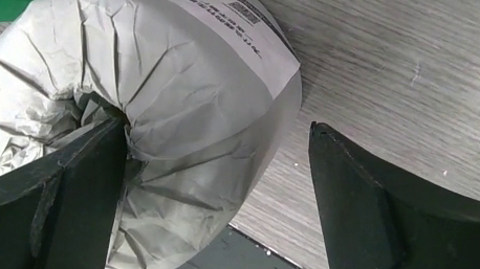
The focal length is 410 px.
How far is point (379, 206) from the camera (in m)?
0.082
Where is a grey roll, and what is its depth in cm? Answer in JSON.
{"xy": [150, 136], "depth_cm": 12.2}
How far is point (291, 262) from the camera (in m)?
0.243
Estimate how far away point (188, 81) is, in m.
0.120
